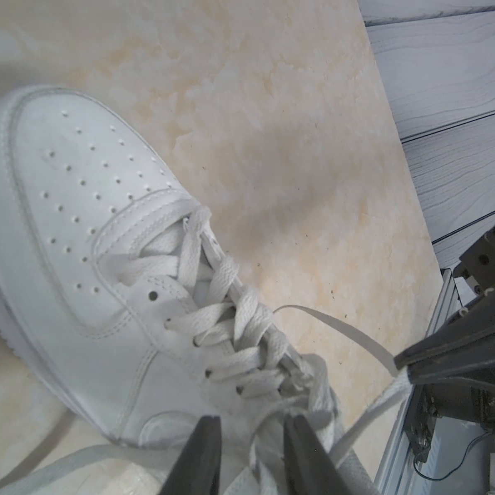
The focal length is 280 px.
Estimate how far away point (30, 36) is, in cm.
15.4
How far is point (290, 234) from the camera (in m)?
0.28
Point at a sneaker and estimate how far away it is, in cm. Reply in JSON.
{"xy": [117, 300], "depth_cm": 11.2}
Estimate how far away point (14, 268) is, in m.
0.11
